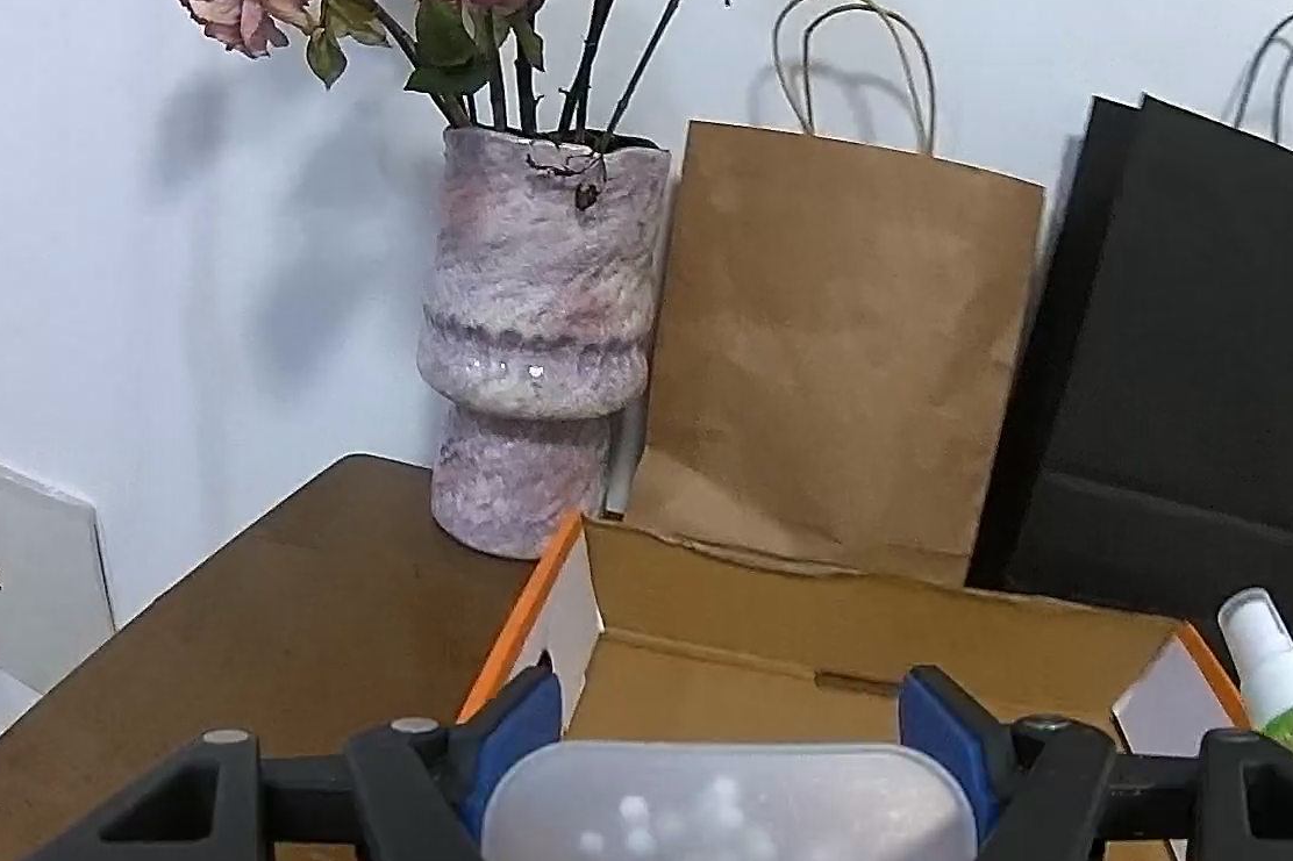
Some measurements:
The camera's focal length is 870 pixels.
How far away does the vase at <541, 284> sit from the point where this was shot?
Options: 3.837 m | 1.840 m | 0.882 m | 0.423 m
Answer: 0.423 m
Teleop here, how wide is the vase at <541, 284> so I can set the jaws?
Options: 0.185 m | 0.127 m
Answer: 0.127 m
